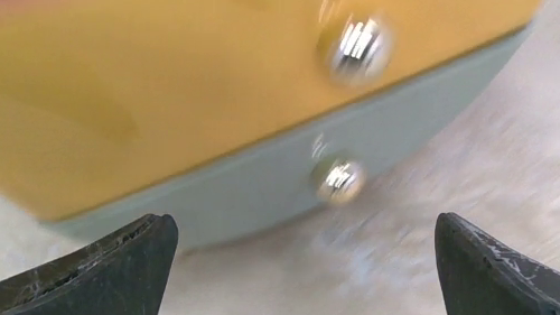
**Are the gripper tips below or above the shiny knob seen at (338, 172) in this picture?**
below

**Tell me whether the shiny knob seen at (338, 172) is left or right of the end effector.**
right

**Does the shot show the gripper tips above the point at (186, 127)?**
no

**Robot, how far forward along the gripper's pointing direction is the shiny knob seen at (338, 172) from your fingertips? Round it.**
approx. 5 centimeters

